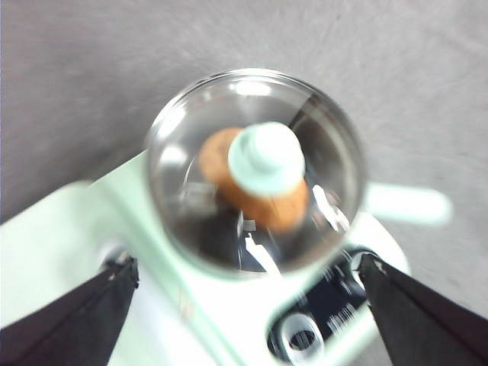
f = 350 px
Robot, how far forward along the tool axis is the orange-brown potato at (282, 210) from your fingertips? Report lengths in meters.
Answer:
About 0.116 m
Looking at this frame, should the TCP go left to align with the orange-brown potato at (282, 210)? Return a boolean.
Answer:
False
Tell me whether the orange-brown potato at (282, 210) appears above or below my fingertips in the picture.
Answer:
Above
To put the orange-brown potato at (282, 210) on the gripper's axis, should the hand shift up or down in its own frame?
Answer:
Down
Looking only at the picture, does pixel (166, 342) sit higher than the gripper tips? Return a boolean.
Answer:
False
